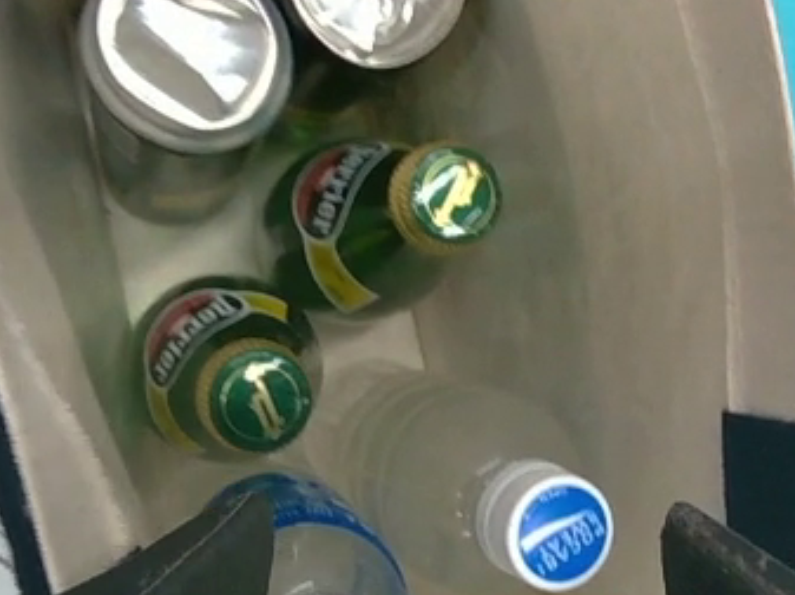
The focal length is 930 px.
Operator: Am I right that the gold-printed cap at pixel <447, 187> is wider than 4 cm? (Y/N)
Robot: N
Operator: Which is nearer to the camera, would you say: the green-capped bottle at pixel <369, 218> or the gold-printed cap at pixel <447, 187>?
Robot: the gold-printed cap
